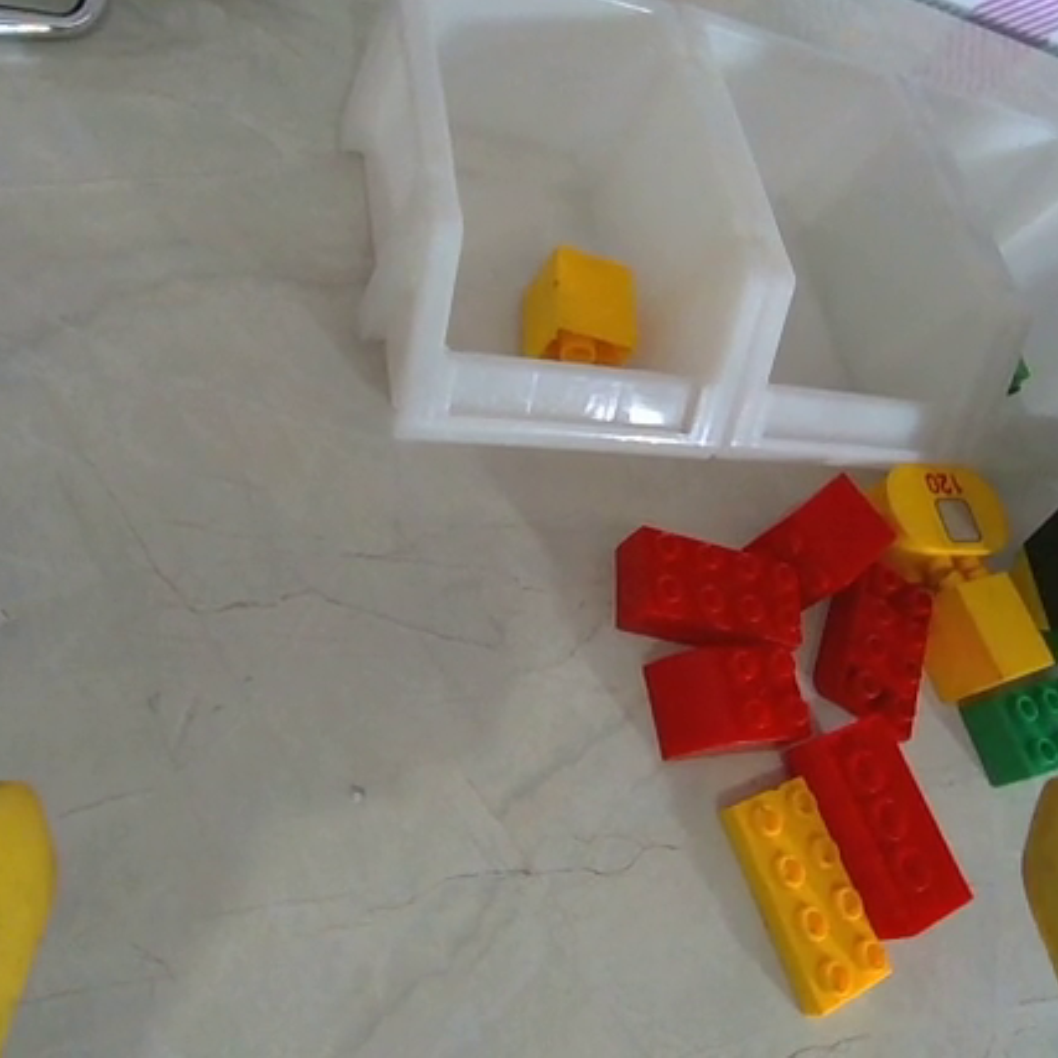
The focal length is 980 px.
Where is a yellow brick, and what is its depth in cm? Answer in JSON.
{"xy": [984, 642], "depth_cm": 35.8}
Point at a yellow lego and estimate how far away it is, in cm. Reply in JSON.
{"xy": [831, 952], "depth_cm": 29.5}
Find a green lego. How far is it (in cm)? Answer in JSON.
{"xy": [1041, 724], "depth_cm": 36.5}
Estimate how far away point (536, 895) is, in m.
0.28
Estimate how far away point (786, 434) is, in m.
0.36
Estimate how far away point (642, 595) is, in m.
0.32
